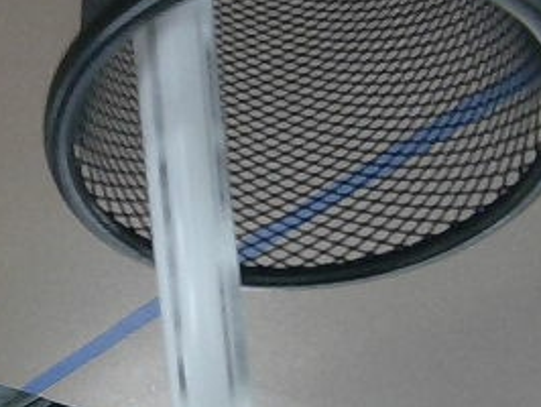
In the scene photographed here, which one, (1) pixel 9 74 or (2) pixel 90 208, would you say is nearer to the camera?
(2) pixel 90 208

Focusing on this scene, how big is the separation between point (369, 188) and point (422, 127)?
0.017 meters

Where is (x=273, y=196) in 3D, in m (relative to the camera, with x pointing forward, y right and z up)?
(0.213, 0.001, 0.002)

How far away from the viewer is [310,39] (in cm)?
21.7

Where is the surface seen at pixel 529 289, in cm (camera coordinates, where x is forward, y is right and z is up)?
(42.6, 11.1, -3.8)

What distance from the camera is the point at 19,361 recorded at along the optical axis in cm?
46.0

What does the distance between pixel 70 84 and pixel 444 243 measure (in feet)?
0.286

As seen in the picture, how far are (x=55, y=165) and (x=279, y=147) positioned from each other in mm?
63

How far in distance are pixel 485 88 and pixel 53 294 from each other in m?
0.267

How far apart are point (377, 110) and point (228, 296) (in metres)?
0.082

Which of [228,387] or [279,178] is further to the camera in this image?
[279,178]

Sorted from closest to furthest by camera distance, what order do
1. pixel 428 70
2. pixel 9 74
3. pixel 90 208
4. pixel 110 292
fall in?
1. pixel 90 208
2. pixel 428 70
3. pixel 9 74
4. pixel 110 292

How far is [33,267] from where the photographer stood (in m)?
0.391

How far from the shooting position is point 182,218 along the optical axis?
0.139m

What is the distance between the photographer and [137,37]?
146 millimetres

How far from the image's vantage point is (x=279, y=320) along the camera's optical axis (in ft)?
1.432

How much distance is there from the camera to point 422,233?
0.665 feet

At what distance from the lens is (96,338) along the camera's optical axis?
44.6 cm

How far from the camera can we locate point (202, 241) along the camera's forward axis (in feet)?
0.455

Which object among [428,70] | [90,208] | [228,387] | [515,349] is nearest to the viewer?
[228,387]

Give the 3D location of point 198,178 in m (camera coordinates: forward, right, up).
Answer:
(0.140, -0.011, 0.004)

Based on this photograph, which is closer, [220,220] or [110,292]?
[220,220]

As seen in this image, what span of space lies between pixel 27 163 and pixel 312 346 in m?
0.184
